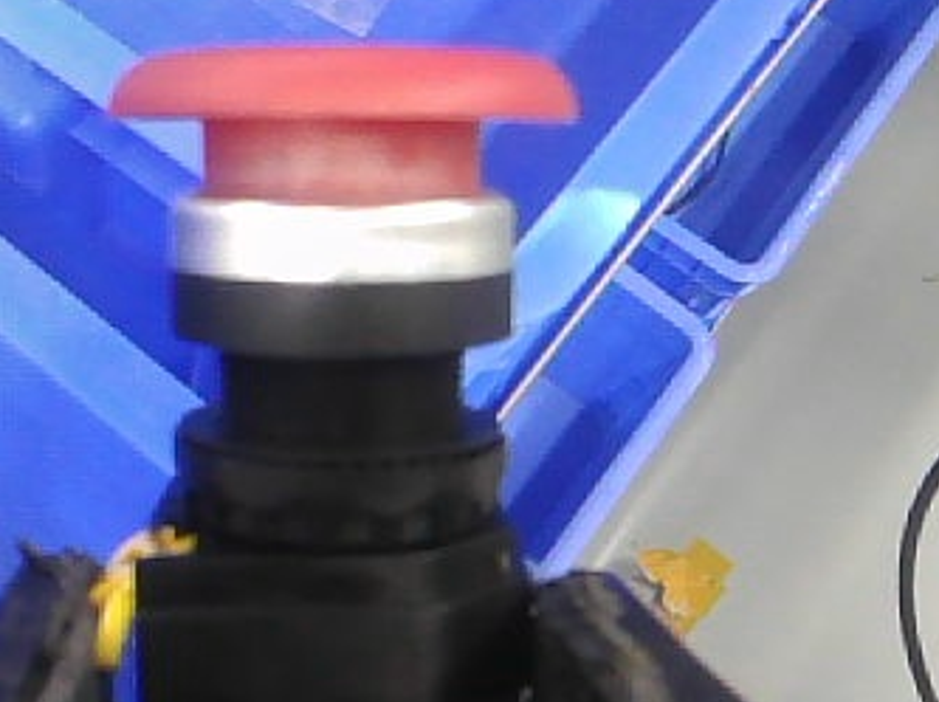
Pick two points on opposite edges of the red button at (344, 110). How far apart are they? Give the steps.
Real size ≈ 1.2 cm
Edge pixels: (344, 46), (344, 204)
Apparent size = 204 - 46 = 158 px
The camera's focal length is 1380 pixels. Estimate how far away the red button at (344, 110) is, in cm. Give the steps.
Distance from the camera = focal length × real size / apparent size = 1380 × 1.2 / 158 = 10.5 cm
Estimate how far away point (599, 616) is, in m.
0.105
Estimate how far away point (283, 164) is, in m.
0.105
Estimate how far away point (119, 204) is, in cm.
32.1
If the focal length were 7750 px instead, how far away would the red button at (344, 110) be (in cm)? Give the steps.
Distance from the camera = focal length × real size / apparent size = 7750 × 1.2 / 158 = 58.9 cm
